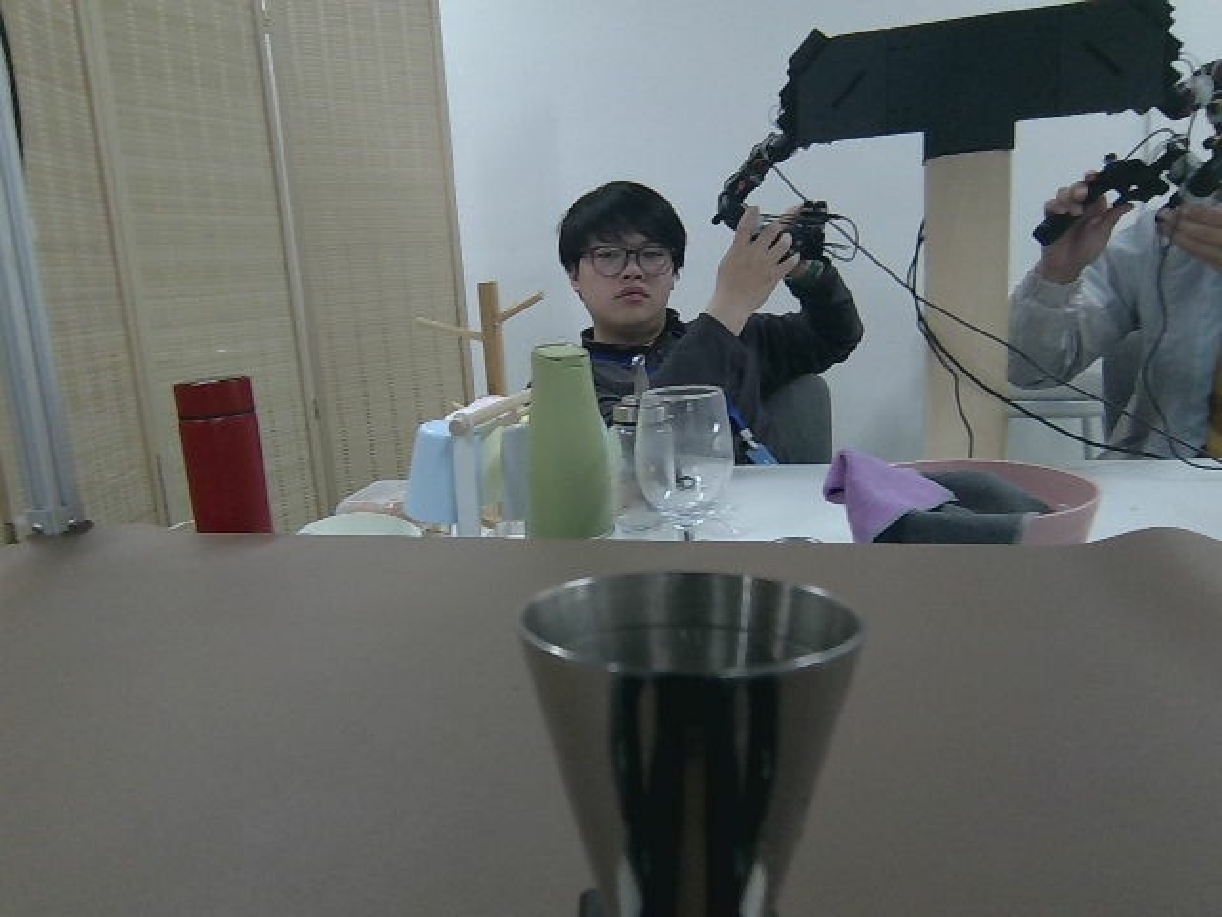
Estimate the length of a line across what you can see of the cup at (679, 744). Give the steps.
Actual span ≈ 4.8 cm
Edge pixels: (552, 744), (829, 744)
Span in the image = 829 - 552 = 277 px
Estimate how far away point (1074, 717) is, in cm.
35.1
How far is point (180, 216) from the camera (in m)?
1.596
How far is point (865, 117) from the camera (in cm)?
107.1
